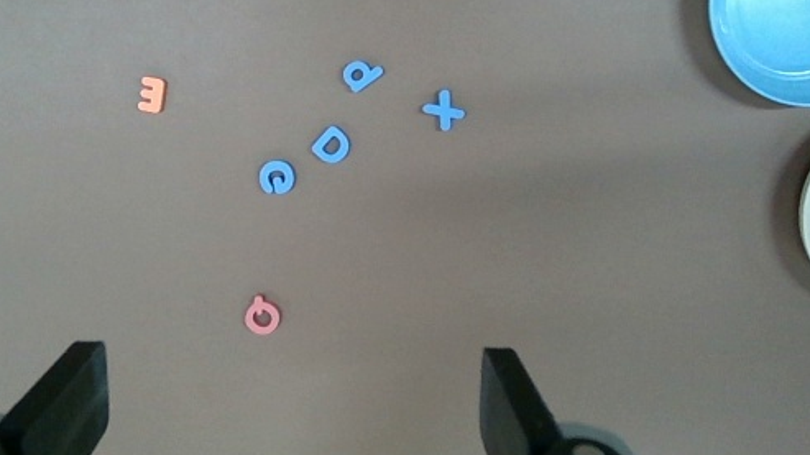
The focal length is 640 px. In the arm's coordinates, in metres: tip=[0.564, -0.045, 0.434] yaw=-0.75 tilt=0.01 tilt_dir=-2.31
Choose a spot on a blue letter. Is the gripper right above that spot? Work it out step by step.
Blue letter: at (332, 133)
Where the gripper would land: (325, 157)
Offset right in the picture ≈ 0.008 m
Offset up in the picture ≈ 0.022 m
Picture right, in the arm's axes = (cos(yaw), sin(yaw)) = (cos(-0.75), sin(-0.75)) = (0.732, -0.682)
Picture up, in the arm's axes = (-sin(yaw), cos(yaw)) = (0.682, 0.732)
Move = offset right × picture right + offset up × picture up = 0.008 × (0.732, -0.682) + 0.022 × (0.682, 0.732) = (0.021, 0.011) m
Goal = tip + move = (0.564, -0.045) + (0.021, 0.011) = (0.585, -0.034) m
Length of the move = √(0.021² + 0.011²) = 0.024 m
Lined up (within 0.02 m)? 0.024 ≥ 0.02, so no
